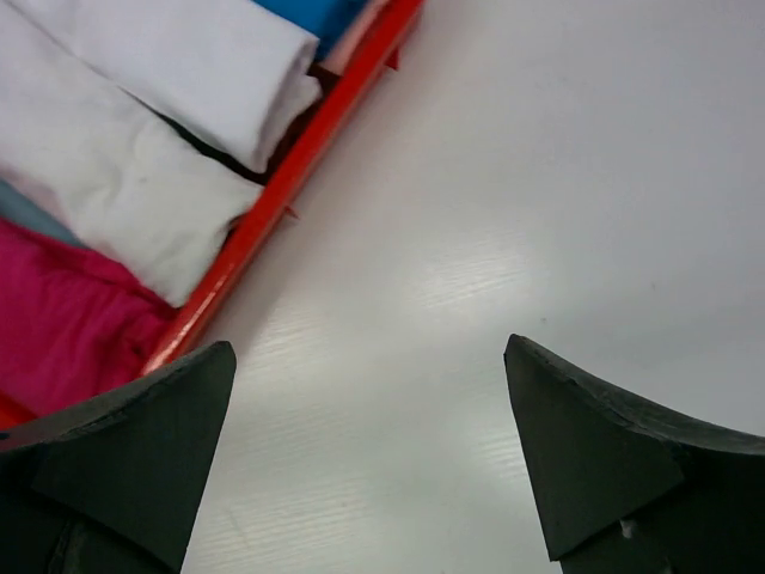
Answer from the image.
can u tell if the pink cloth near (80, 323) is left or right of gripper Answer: left
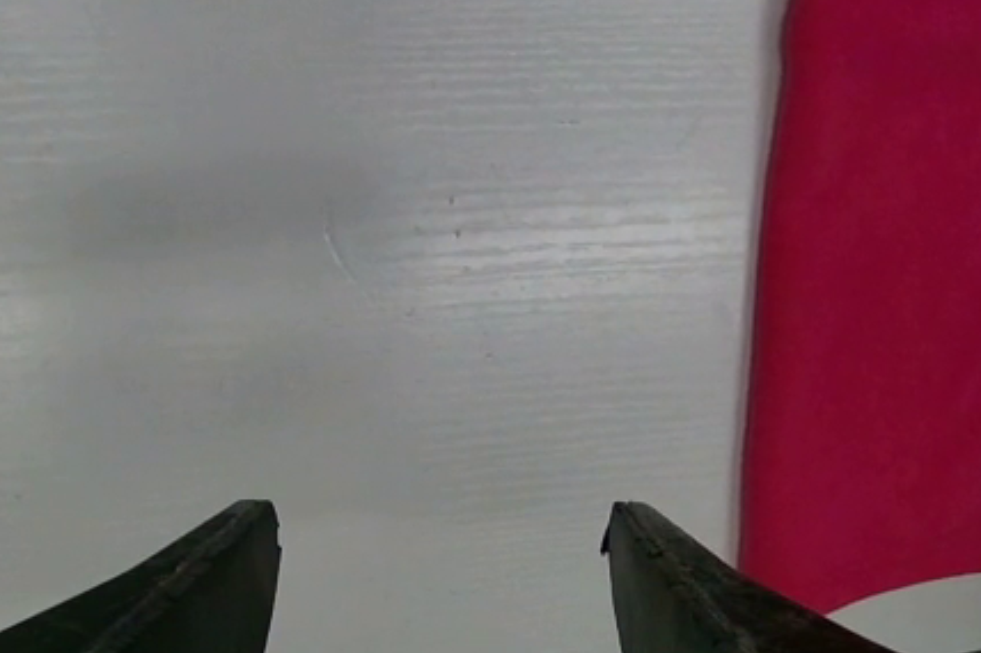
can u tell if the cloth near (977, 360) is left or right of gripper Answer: right
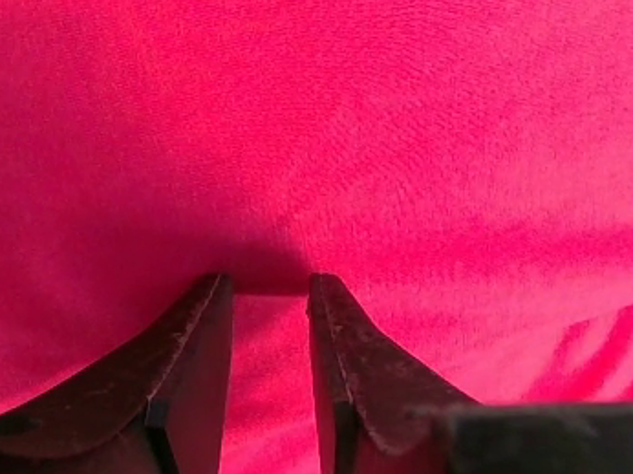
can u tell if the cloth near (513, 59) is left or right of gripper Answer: right
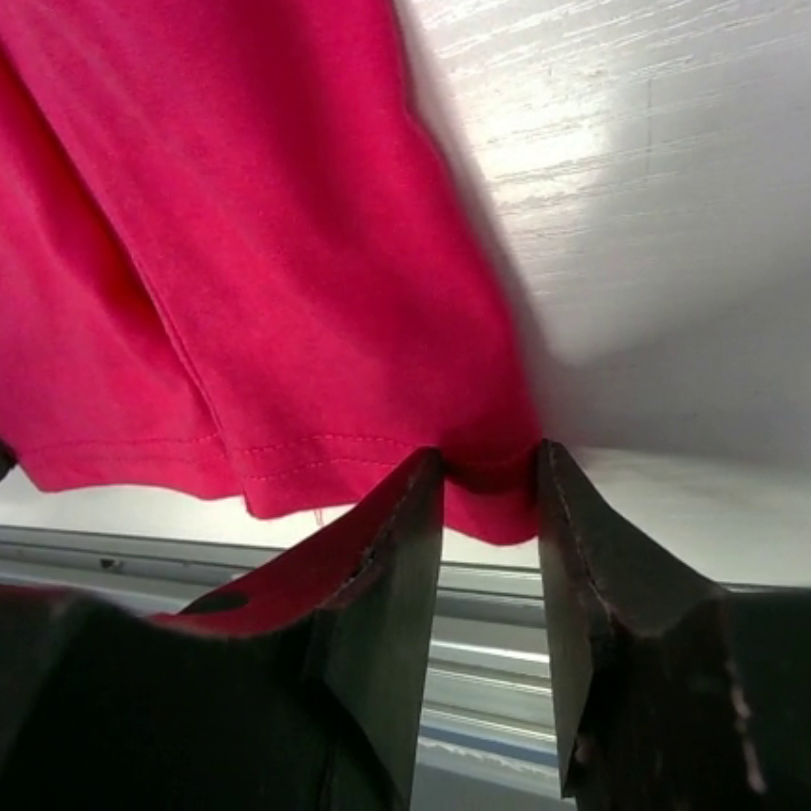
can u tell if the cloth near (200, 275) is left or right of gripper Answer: left
